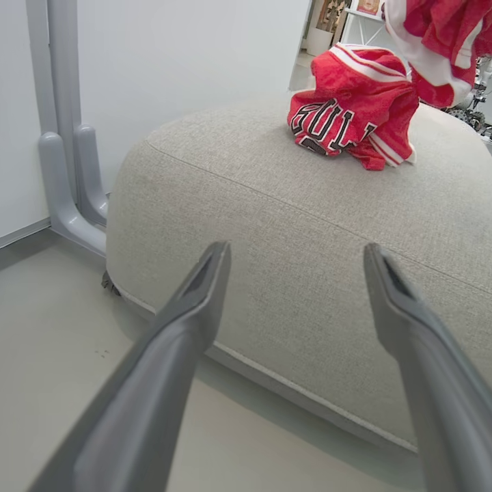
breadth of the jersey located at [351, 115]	15.0cm.
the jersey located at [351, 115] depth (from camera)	39.3cm.
